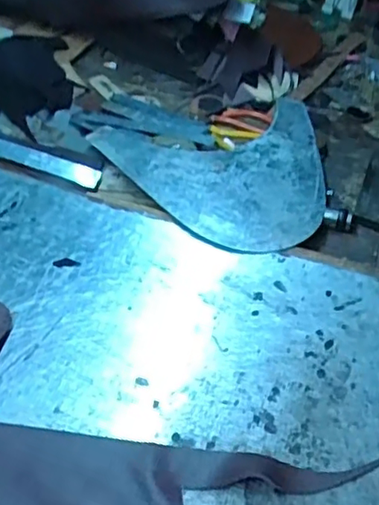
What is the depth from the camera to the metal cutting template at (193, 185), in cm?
74.4
